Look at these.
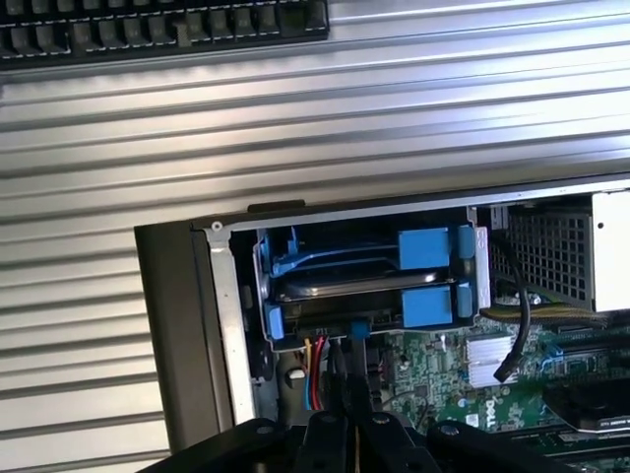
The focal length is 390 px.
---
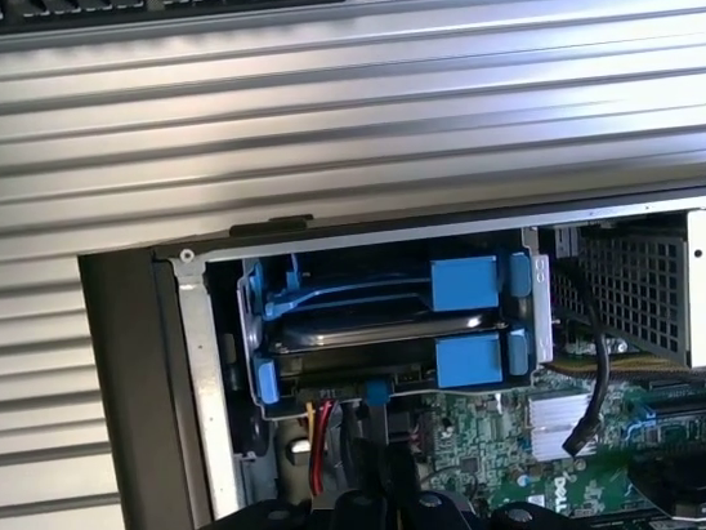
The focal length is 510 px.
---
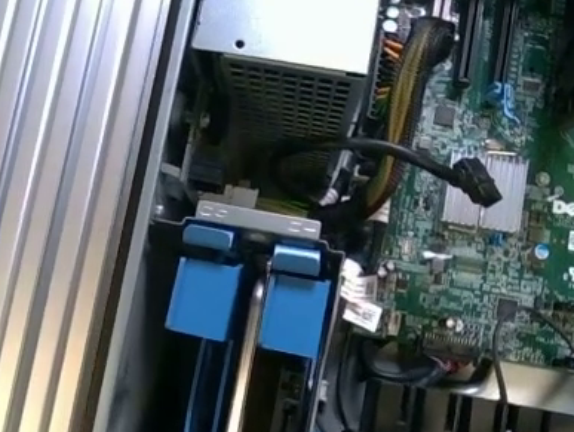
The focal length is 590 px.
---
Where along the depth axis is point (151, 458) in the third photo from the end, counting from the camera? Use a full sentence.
Along the camera's viewing axis, point (151, 458) in the third photo from the end is 38.0 centimetres out.

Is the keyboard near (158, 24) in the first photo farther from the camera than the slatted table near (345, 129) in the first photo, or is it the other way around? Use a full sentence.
Seen from the camera, of the keyboard near (158, 24) in the first photo and the slatted table near (345, 129) in the first photo the further one is the slatted table.

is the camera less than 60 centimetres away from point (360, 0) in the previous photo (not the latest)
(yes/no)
yes

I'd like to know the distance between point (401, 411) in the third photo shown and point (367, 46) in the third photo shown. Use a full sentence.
Measured in 3D, the distance from point (401, 411) in the third photo shown to point (367, 46) in the third photo shown is 15.4 centimetres.

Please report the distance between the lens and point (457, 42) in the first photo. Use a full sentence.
Point (457, 42) in the first photo is at a depth of 35.3 centimetres.

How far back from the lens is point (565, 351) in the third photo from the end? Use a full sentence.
The distance between the lens and point (565, 351) in the third photo from the end is 34.9 centimetres.

